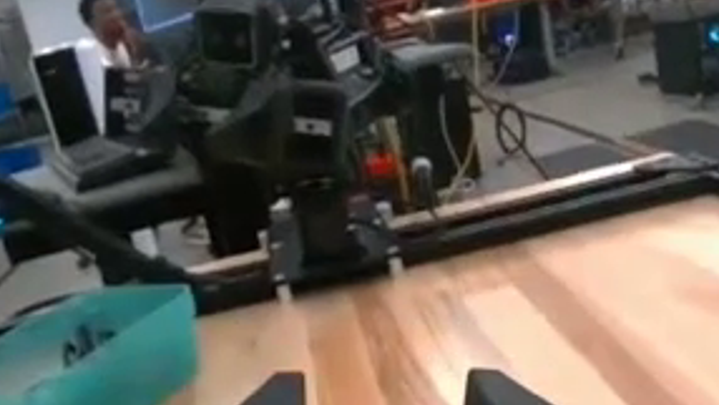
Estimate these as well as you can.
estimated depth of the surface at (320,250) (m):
0.770
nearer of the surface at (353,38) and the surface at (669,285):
surface at (669,285)
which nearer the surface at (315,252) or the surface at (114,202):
surface at (315,252)
